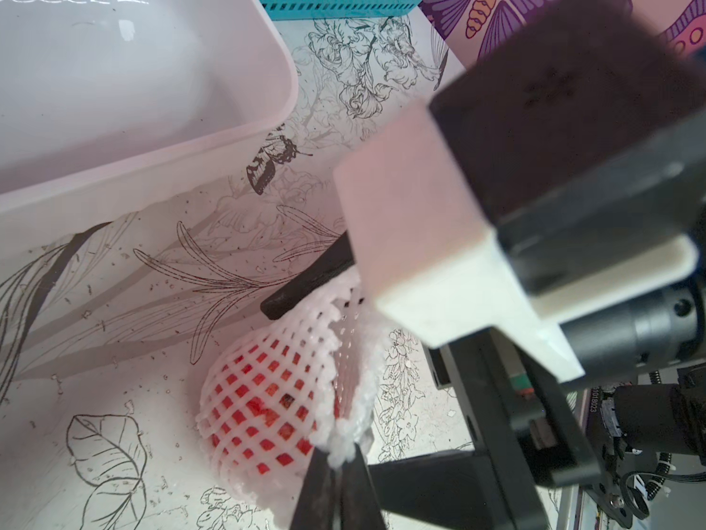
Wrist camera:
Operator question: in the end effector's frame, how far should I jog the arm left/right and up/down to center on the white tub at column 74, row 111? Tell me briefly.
You'd move 15.9 cm to the left and 8.6 cm up.

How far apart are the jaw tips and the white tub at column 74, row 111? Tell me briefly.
Close to 23.6 cm.

